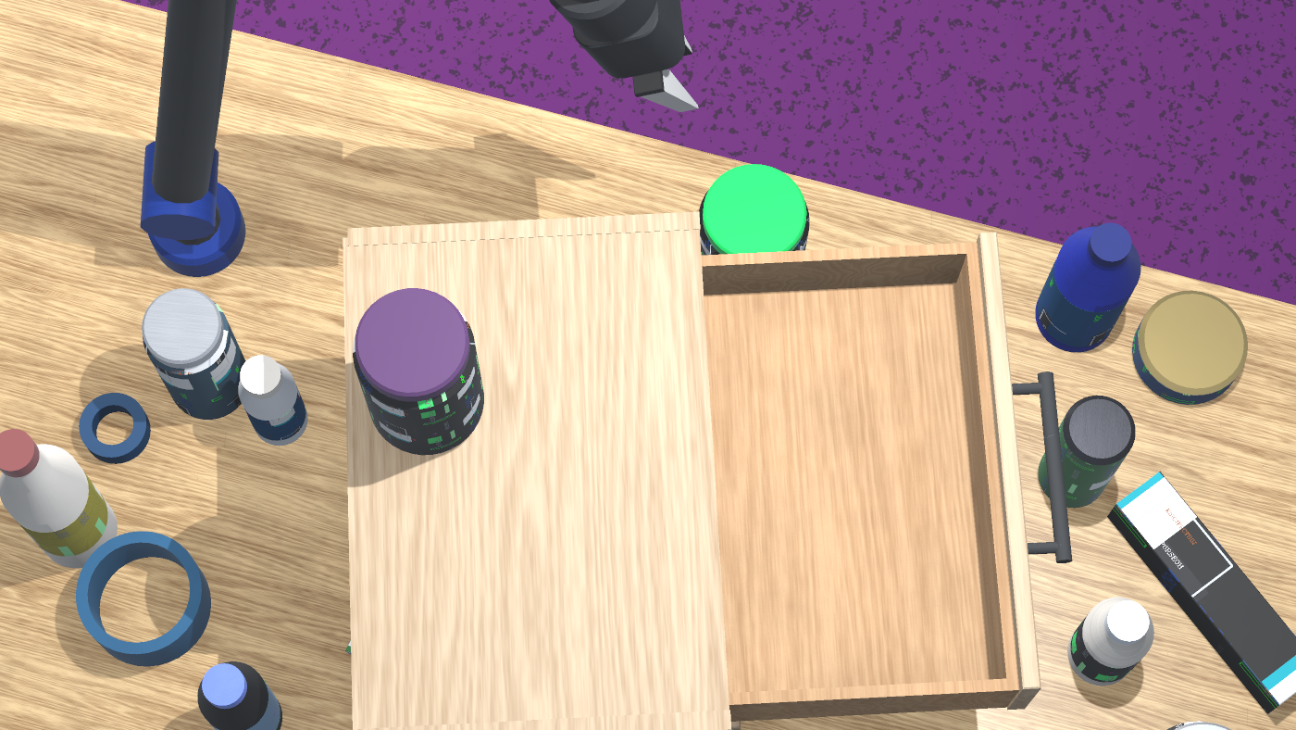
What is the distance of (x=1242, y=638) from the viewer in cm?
200.8

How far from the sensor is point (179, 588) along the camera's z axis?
205.5 cm

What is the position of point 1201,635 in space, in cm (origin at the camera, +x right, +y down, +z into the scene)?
(42.1, 20.6, 204.9)

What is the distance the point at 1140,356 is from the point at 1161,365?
0.062 ft

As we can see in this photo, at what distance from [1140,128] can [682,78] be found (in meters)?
0.520

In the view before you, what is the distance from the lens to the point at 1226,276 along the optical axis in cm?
298.3

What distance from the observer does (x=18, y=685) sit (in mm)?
2032

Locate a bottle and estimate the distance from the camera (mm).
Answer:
(238, 698), 1891 mm

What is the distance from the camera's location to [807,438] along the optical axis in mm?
1881

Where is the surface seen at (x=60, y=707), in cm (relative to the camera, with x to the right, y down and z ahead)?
(-44.2, 25.8, 202.7)

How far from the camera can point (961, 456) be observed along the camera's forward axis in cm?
187.8

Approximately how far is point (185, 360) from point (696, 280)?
1.306 feet

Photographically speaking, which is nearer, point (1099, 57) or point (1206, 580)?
point (1206, 580)

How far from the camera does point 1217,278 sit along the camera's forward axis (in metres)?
2.982

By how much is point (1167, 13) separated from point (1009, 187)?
0.936ft

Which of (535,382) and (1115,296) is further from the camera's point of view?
(1115,296)

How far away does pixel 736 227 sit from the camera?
2.038 m

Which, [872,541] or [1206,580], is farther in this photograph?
[1206,580]
